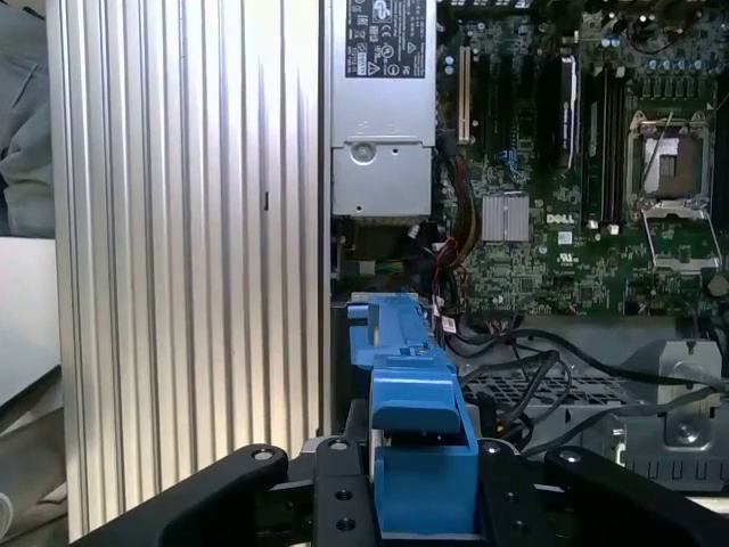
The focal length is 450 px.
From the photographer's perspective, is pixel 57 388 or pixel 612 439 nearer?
pixel 612 439

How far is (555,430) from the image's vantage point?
0.359 metres

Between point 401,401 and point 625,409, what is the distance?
11.50 inches

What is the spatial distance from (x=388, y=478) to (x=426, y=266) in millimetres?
290

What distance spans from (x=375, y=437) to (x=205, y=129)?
16.40 inches

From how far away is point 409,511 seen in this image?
9.7cm

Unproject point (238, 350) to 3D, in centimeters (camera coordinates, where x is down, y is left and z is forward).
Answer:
(7.1, 12.6, 45.4)

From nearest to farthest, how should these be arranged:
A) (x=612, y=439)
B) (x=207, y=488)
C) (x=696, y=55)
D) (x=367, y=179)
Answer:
(x=207, y=488) < (x=367, y=179) < (x=612, y=439) < (x=696, y=55)

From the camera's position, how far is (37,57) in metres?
0.513

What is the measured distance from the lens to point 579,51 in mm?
402

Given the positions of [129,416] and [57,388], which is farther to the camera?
[57,388]

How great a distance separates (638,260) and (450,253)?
201 millimetres

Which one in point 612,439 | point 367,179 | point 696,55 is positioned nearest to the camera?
point 367,179

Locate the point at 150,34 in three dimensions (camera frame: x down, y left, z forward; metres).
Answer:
(-0.241, 0.209, 0.439)

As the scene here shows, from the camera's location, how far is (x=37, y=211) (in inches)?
22.39

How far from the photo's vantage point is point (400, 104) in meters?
0.282

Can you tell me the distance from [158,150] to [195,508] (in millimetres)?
432

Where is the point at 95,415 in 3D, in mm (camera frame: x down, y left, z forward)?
(139, 276, 458)

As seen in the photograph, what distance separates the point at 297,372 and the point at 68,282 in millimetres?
252

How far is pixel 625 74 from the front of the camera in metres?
0.408

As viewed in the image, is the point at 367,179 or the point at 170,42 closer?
the point at 367,179

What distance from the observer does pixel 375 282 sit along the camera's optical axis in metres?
0.363

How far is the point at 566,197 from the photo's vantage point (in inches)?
16.81
